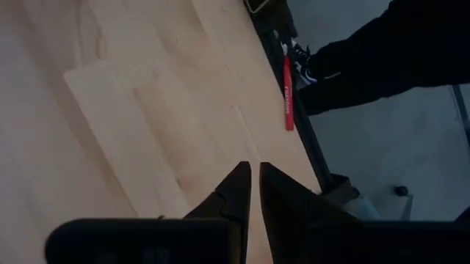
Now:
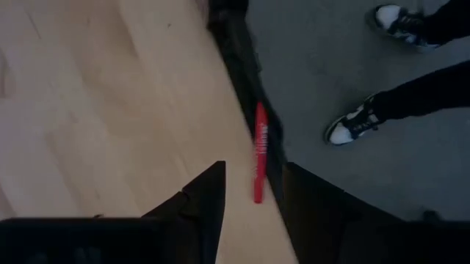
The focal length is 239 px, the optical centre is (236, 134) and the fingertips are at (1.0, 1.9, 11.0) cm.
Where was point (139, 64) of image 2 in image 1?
[204, 37]
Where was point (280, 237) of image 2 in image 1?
[304, 154]
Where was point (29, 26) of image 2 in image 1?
[120, 4]
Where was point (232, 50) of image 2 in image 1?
[266, 30]
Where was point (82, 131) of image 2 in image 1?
[164, 86]
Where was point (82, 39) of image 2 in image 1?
[161, 16]
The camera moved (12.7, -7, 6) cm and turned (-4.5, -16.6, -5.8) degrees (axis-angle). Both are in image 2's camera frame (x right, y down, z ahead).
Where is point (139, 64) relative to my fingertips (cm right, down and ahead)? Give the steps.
In image 1: (204, 37)
Lens distortion: small
Corrected for the turn = (204, 37) rotated by (4.5, 16.6, 5.8) degrees = (285, 14)
Parallax in x = 285 − 139 = 146 px
Pixels from centre = 285 − 236 = 49 px
Depth = (focal length × move right − pixels from centre × move ahead) ÷ parallax = (239 × 12.7 − 49 × 6) ÷ 146 = (3035.3 − 294) ÷ 146 = 2741.3 ÷ 146 = 18.8 cm
Right of the camera = (x − centre x) × depth ÷ focal length = (139 − 236) × 18.8 ÷ 239 = -7.6 cm
Down from the camera = (y − centre y) × depth ÷ focal length = (64 − 134) × 18.8 ÷ 239 = -5.5 cm
From the fingertips = (right, down, depth) − fingertips = (-7.6, -5.5, 18.8) − (1.0, 1.9, 11.0) = (-8.6, -7.4, 7.8) cm
Between the fingers? no
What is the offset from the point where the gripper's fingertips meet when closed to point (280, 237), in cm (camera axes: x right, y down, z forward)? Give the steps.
In image 1: (304, 154)
Lens distortion: small
Corrected for the turn = (304, 154) rotated by (4.5, 16.6, 5.8) degrees = (386, 148)
Parallax in x = 386 − 280 = 106 px
Pixels from centre = 386 − 236 = 150 px
Depth = (focal length × move right − pixels from centre × move ahead) ÷ parallax = (239 × 12.7 − 150 × 6) ÷ 106 = (3035.3 − 900) ÷ 106 = 2135.3 ÷ 106 = 20.1 cm
Right of the camera = (x − centre x) × depth ÷ focal length = (280 − 236) × 20.1 ÷ 239 = 3.7 cm
Down from the camera = (y − centre y) × depth ÷ focal length = (237 − 134) × 20.1 ÷ 239 = 8.7 cm
From the fingertips = (right, down, depth) − fingertips = (3.7, 8.7, 20.1) − (1.0, 1.9, 11.0) = (2.7, 6.8, 9.1) cm
Between the fingers? no
